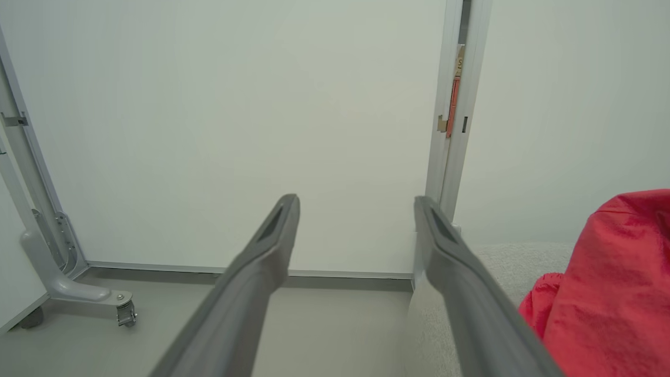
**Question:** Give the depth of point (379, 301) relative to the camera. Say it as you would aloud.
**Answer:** thirty-one inches

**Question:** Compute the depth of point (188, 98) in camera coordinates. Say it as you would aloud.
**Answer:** twenty-five inches

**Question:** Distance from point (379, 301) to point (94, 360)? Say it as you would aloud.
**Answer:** twenty-seven inches

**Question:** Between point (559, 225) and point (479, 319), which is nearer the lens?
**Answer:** point (479, 319)

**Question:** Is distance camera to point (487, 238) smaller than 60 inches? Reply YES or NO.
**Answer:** YES

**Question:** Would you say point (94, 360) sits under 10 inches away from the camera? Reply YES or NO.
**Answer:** NO

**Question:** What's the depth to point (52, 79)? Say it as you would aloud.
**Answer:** twenty-five inches

